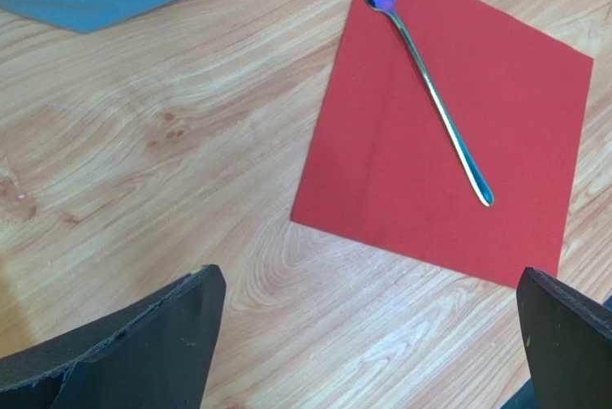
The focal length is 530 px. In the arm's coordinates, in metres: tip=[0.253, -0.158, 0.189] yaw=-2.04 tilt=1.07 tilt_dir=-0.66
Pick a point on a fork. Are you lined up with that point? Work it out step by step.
Fork: pixel (420, 71)
Spot straight below the gripper: (273, 291)
Offset right in the picture ≈ 0.096 m
Offset up in the picture ≈ 0.154 m
Picture right, in the arm's axes = (cos(yaw), sin(yaw)) = (cos(-2.04), sin(-2.04)) = (-0.452, -0.892)
Picture up, in the arm's axes = (-sin(yaw), cos(yaw)) = (0.892, -0.452)
Move = offset right * picture right + offset up * picture up = 0.096 * (-0.452, -0.892) + 0.154 * (0.892, -0.452) = (0.094, -0.155) m
Goal = tip + move = (0.253, -0.158) + (0.094, -0.155) = (0.347, -0.313) m
Length of the move = sqrt(0.094^2 + (-0.155)^2) = 0.181 m
Lined up (within 0.02 m)? 0.181 >= 0.02, so no
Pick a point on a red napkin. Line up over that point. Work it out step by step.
Red napkin: pixel (394, 163)
Spot straight below the gripper: (273, 291)
Offset right in the picture ≈ 0.078 m
Offset up in the picture ≈ 0.087 m
Picture right, in the arm's axes = (cos(yaw), sin(yaw)) = (cos(-2.04), sin(-2.04)) = (-0.452, -0.892)
Picture up, in the arm's axes = (-sin(yaw), cos(yaw)) = (0.892, -0.452)
Move = offset right * picture right + offset up * picture up = 0.078 * (-0.452, -0.892) + 0.087 * (0.892, -0.452) = (0.042, -0.109) m
Goal = tip + move = (0.253, -0.158) + (0.042, -0.109) = (0.295, -0.267) m
Length of the move = sqrt(0.042^2 + (-0.109)^2) = 0.117 m
Lined up before the move (within 0.02 m)? 0.117 >= 0.02, so no
